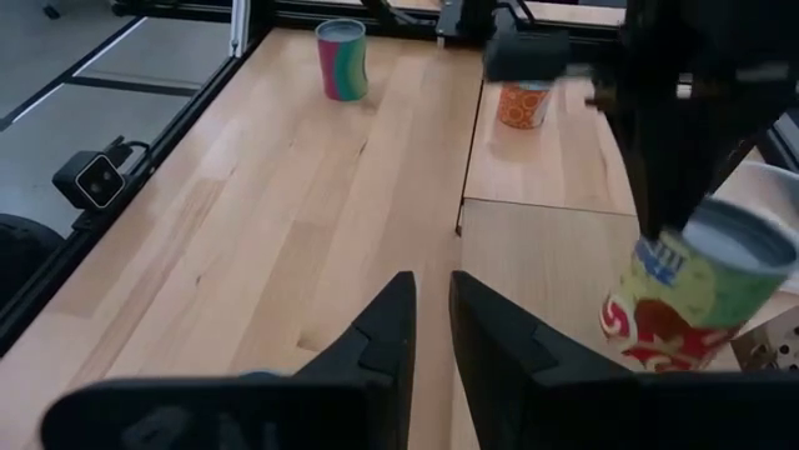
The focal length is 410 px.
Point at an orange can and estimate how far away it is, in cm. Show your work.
Pixel: (526, 95)
Edges: (499, 99), (544, 107)
Size in the image = √((544 − 499)² + (107 − 99)²) = 46 px
True size ≈ 5.6 cm
Depth = focal length × true size / size in the image = 410 × 5.6 / 46 = 49.9 cm
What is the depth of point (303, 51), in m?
0.635
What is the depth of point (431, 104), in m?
0.545
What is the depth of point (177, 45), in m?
2.271
